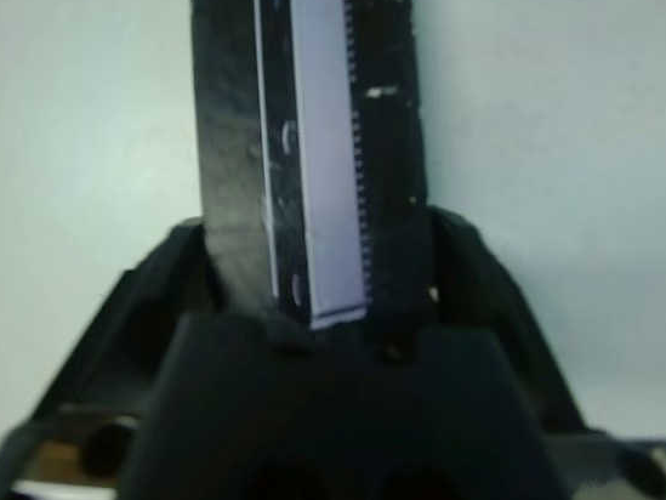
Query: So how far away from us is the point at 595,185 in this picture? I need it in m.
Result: 0.103 meters
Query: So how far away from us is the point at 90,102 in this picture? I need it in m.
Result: 0.104 meters
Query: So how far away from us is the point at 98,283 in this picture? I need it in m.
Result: 0.107 meters
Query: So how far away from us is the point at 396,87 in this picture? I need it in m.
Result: 0.083 meters
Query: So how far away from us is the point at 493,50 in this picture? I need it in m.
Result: 0.102 meters
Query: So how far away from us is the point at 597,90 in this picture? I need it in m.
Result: 0.102 meters
